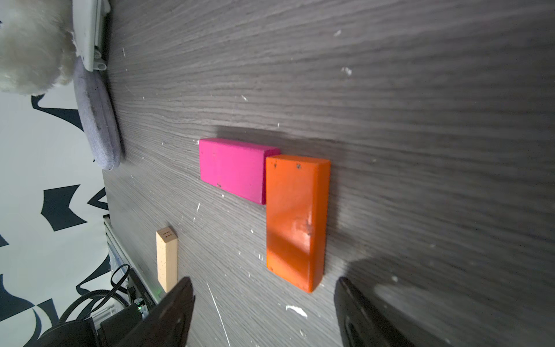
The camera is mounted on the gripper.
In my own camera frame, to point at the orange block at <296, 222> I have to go up.
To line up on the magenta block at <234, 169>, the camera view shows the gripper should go up.
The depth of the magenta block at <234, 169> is 11 cm.
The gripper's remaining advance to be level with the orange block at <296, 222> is 1 cm.
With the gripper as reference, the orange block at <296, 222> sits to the right.
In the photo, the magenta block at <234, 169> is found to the left of the gripper.
